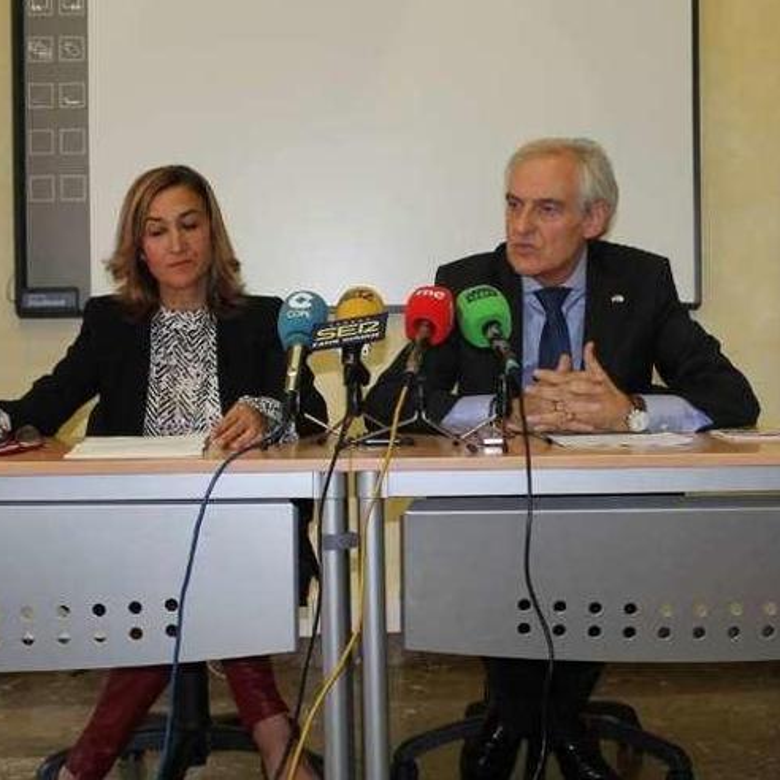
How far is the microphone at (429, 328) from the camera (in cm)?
178.4
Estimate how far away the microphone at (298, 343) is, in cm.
175.6
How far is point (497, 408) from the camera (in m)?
1.776
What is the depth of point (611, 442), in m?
1.825
